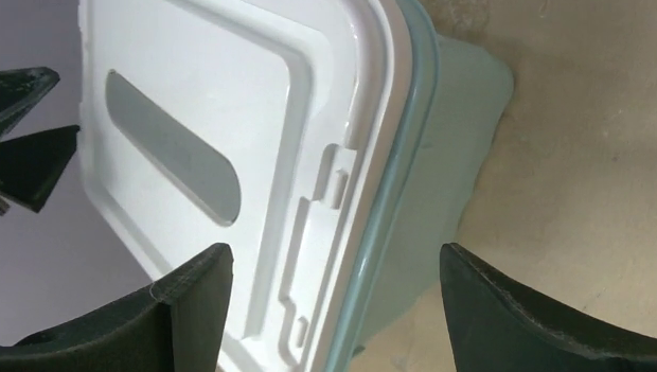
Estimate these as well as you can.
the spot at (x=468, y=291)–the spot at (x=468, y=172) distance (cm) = 18.0
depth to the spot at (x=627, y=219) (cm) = 24.6
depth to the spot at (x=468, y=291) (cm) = 11.6
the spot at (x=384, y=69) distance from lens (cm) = 15.7
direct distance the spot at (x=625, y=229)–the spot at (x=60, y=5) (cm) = 58.4
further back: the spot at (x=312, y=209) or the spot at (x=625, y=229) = spot at (x=625, y=229)
